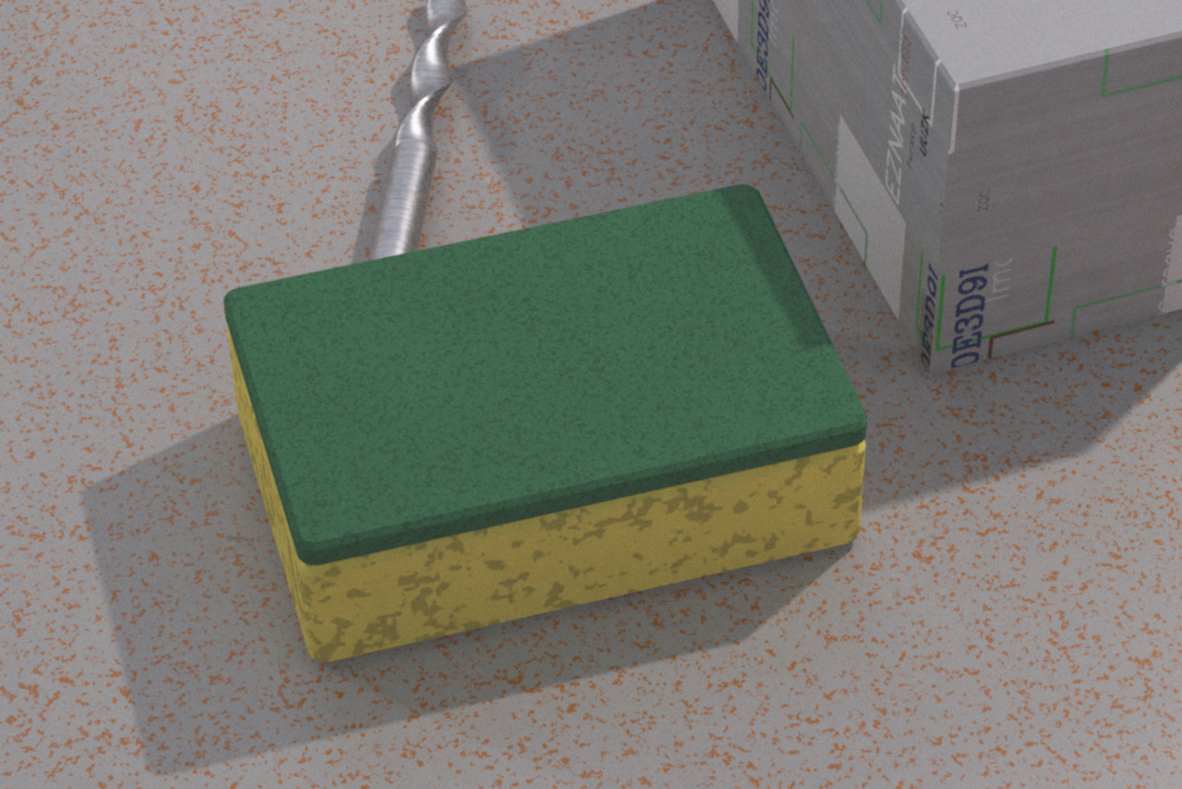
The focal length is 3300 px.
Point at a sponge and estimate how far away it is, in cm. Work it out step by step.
Location: (543, 419)
Edges: (257, 480), (834, 348)
Size in pixels = √((834 − 257)² + (480 − 348)²) = 592 px
True size ≈ 10.9 cm
Distance from the camera = focal length × true size / size in pixels = 3300 × 10.9 / 592 = 60.8 cm
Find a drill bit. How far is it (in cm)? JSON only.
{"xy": [417, 137], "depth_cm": 68.7}
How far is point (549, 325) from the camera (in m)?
0.610
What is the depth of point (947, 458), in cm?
63.1
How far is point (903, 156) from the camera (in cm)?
62.9
